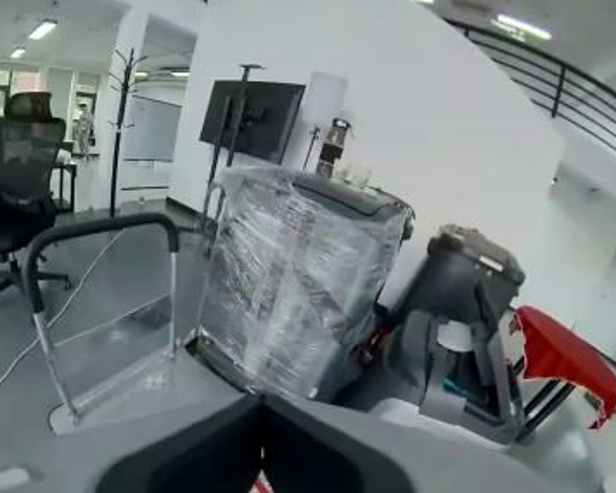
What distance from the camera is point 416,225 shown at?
83.82 inches

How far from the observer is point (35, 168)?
974mm

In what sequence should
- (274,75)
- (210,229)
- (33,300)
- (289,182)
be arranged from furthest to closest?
(210,229), (274,75), (289,182), (33,300)

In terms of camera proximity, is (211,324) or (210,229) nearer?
(211,324)

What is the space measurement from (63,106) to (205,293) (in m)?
7.429

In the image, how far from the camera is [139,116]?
2771 millimetres

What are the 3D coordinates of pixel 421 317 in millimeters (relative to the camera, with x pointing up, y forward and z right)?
(-298, 1088, 497)

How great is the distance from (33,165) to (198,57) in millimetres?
2610

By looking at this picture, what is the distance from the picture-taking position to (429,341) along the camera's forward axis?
884 millimetres

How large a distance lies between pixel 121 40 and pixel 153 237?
2233 mm

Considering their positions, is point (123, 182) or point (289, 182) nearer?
point (289, 182)

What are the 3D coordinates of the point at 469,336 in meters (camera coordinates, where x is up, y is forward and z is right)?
(-0.355, 0.984, 0.678)

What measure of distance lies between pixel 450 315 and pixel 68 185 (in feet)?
13.503

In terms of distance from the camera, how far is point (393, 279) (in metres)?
2.274

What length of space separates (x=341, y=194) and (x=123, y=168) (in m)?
3.498

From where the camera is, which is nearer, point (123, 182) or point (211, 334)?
point (211, 334)

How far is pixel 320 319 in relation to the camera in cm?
87.2

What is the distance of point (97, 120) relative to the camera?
5.120 meters

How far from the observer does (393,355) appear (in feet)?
2.914

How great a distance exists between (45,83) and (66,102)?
71.8 cm

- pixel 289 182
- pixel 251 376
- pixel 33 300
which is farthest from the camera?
pixel 251 376

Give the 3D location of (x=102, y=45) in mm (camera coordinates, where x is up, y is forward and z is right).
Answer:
(3993, 3394, -3682)

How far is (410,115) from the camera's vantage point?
1.989 meters
